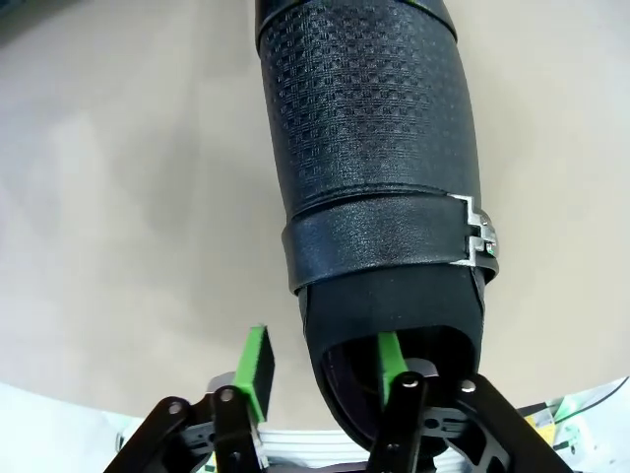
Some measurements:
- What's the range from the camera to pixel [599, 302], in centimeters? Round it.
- It's roughly 21 centimeters from the lens.
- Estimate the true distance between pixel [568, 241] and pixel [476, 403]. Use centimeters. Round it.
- My estimate is 16 centimeters.
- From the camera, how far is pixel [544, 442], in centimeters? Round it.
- It's about 7 centimeters away.
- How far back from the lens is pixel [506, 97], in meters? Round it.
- I'd say 0.16 meters.
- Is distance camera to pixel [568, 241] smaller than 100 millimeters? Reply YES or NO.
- NO
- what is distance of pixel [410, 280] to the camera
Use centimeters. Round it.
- The depth is 10 centimeters.
